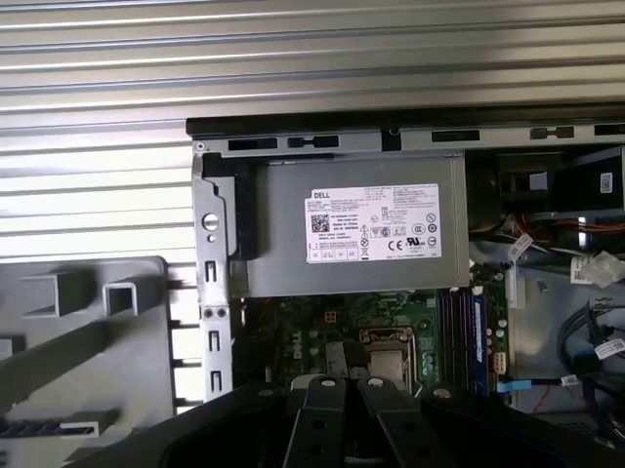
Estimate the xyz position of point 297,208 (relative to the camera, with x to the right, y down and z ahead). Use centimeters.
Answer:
(-0.9, -1.7, 22.3)

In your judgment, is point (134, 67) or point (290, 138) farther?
point (134, 67)

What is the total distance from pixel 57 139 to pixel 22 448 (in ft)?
1.00

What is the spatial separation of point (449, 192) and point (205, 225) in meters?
0.14

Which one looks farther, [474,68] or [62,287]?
[474,68]

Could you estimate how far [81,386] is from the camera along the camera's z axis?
0.37m

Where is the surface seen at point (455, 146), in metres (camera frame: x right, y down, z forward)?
(0.079, -0.051, 0.214)

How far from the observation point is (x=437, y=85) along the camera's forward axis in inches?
14.62

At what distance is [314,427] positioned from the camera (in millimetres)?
95

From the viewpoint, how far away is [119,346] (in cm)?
37.6

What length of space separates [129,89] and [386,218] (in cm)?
30.0

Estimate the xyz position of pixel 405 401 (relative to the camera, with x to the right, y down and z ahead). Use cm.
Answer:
(2.6, 4.6, 10.8)

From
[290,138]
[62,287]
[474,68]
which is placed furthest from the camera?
[474,68]

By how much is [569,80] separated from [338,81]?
226 millimetres

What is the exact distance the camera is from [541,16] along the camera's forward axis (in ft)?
1.21

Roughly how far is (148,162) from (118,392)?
0.748 feet

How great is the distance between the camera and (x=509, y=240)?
362 millimetres

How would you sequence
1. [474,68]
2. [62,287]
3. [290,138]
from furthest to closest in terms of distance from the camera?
[474,68] → [62,287] → [290,138]

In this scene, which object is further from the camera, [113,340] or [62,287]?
[113,340]

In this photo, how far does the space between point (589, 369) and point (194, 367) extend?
38.9cm

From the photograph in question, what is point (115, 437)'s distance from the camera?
376mm

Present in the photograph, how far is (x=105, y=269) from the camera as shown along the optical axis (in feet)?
1.23

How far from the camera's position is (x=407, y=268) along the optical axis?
0.22 m
